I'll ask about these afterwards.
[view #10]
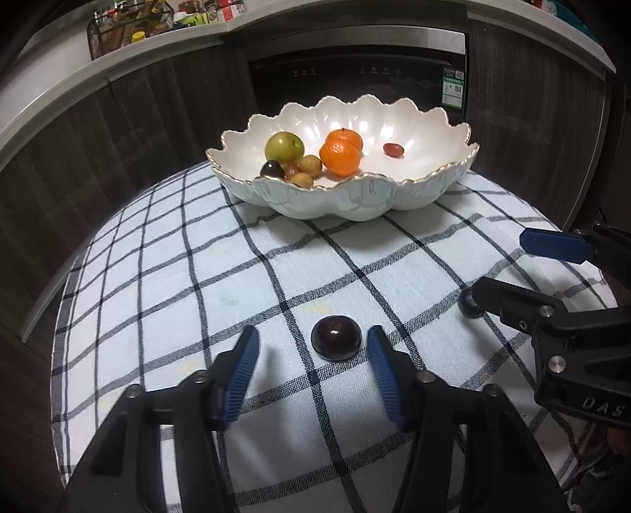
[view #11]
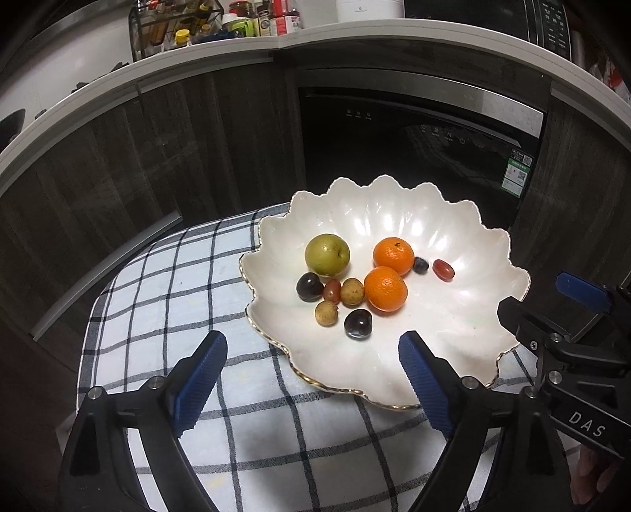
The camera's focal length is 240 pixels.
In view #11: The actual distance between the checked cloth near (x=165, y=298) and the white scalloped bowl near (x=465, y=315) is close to 359 millimetres.
